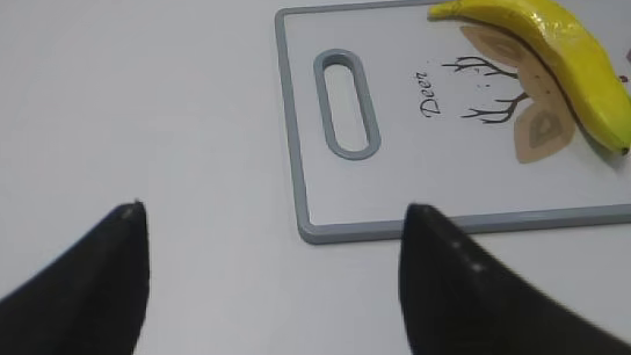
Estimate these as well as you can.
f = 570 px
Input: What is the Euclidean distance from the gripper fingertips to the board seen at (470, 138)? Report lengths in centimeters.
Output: Roughly 32.7 centimeters.
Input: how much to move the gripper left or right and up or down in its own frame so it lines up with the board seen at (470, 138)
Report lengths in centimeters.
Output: Right by 14.6 centimeters and down by 10.1 centimeters.
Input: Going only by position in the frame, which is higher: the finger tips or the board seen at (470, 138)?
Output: The board seen at (470, 138).
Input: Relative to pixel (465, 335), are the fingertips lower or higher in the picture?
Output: Higher.
